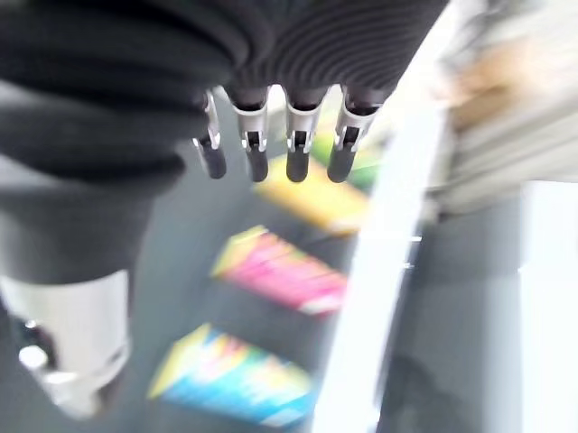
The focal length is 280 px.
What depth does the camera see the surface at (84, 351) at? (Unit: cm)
9.1 centimeters
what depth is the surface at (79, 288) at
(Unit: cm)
7.2 centimeters
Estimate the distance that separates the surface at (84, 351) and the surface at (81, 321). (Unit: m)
0.018 meters
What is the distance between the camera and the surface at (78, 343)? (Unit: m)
0.087 meters
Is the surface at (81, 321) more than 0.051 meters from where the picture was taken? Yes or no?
Yes
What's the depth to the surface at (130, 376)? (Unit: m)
0.433 meters
